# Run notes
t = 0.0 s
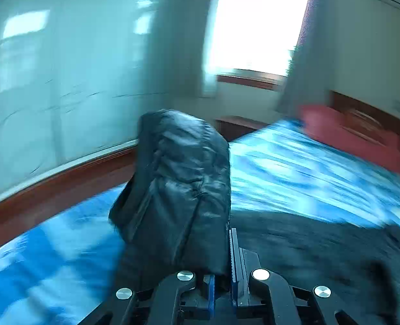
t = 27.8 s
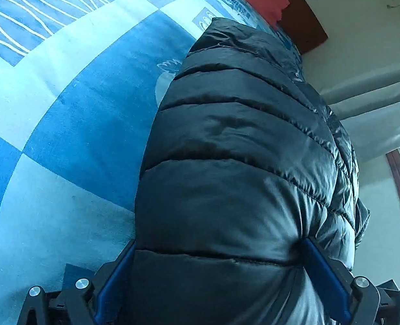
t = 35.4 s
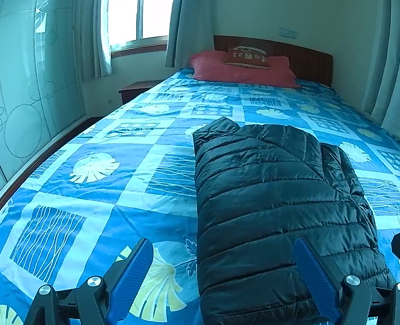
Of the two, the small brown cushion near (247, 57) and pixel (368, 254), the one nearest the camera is pixel (368, 254).
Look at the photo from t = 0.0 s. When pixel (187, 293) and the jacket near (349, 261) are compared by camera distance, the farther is the jacket near (349, 261).
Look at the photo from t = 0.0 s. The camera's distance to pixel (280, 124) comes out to 134 cm.
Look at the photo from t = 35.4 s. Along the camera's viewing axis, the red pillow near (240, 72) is 133 cm out.
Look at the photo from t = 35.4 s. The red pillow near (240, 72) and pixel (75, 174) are 130 cm apart.
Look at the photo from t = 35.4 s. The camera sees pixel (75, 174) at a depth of 39 cm.
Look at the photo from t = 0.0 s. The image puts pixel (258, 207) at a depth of 36 cm.
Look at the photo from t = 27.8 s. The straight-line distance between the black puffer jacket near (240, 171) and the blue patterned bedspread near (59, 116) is 10 cm.
